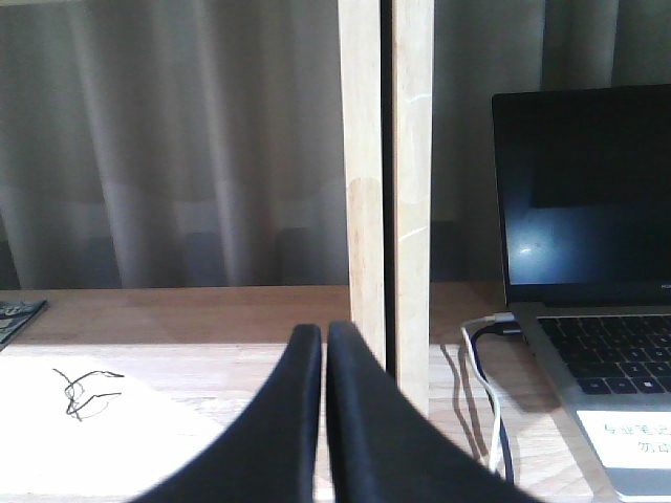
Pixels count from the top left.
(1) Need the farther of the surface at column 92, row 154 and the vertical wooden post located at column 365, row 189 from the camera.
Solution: the surface at column 92, row 154
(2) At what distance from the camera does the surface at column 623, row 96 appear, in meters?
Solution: about 0.506 m
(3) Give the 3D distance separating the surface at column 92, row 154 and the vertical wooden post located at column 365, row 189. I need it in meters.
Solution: about 0.499 m
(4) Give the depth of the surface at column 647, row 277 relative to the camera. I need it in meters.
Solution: about 0.492 m
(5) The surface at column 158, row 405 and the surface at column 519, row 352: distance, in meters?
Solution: about 0.299 m
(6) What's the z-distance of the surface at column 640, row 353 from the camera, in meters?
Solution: about 0.416 m
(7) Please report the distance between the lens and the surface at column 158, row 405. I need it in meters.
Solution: about 0.394 m
